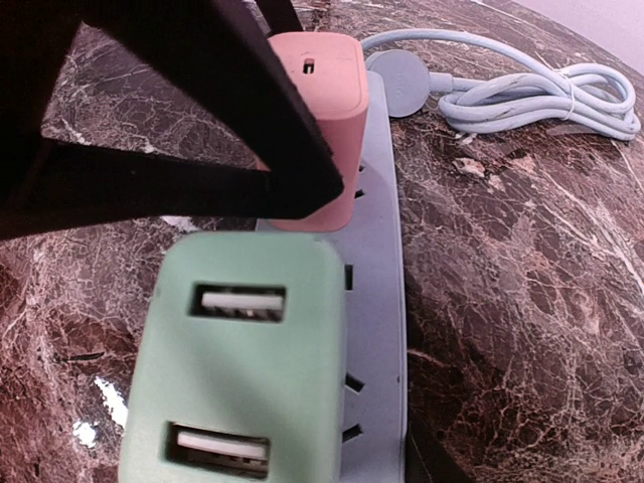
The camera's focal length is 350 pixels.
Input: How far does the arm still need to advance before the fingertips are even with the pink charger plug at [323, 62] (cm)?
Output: About 2.4 centimetres.
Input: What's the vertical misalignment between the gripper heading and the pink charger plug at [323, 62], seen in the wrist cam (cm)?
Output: 9.4 centimetres up.
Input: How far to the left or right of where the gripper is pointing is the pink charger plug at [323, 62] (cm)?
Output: 0.2 centimetres to the right.
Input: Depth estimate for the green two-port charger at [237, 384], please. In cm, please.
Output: About 3.4 centimetres.
